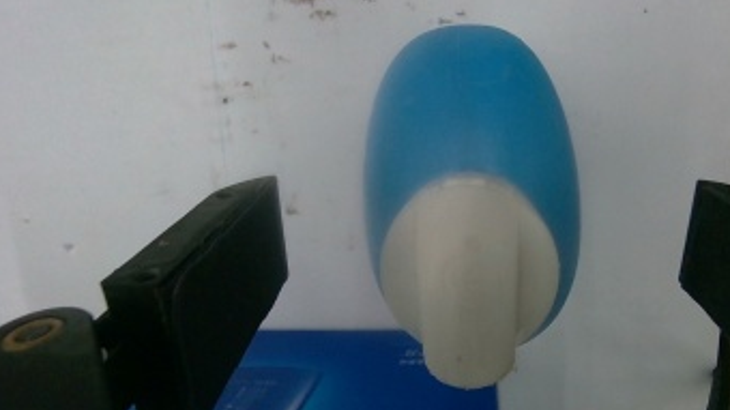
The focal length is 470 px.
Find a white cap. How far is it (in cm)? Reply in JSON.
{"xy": [469, 269], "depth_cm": 7.8}
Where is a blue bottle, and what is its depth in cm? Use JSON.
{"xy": [471, 172], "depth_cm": 9.2}
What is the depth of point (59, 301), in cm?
31.0
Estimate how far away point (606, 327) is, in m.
0.282
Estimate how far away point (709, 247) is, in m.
0.088
